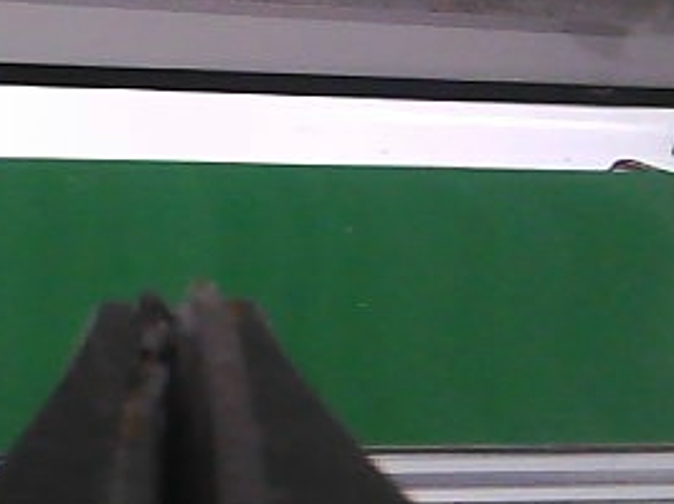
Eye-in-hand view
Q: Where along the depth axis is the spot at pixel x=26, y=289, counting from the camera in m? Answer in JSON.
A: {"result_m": 0.407}
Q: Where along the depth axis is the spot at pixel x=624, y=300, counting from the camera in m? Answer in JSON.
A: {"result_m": 0.461}
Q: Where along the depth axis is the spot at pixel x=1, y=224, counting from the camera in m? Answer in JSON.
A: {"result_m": 0.432}
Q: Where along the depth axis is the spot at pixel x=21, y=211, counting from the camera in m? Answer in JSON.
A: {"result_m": 0.439}
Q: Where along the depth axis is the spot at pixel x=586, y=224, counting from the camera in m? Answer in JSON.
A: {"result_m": 0.498}
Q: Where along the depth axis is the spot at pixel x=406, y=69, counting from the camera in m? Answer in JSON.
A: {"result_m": 0.696}
